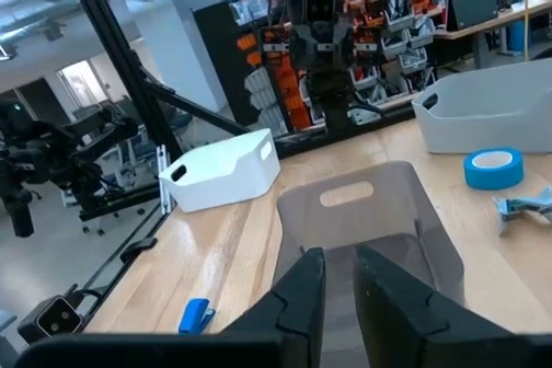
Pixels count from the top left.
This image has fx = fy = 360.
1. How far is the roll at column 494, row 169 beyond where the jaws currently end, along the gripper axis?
11.2 inches
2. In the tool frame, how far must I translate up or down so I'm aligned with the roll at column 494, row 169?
down by 2.0 inches
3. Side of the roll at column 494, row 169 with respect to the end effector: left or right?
right
